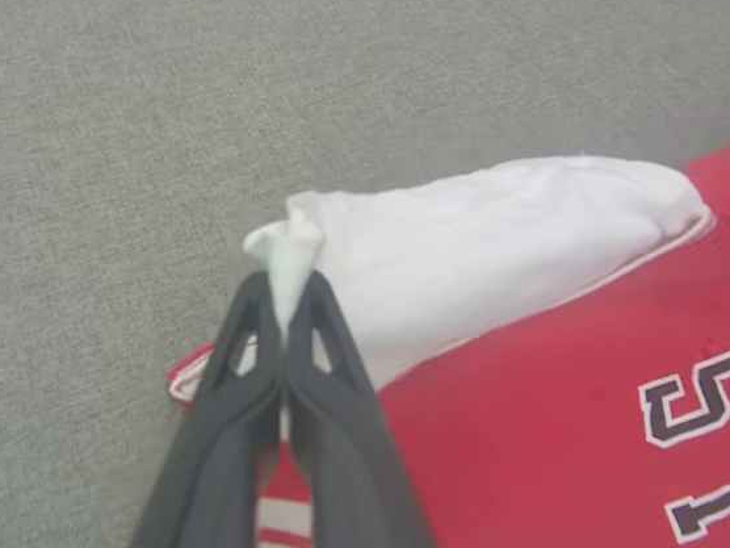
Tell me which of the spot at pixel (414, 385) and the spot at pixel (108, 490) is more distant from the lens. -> the spot at pixel (414, 385)
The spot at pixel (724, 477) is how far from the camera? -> 23.8 cm
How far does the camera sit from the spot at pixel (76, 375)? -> 20.8 cm
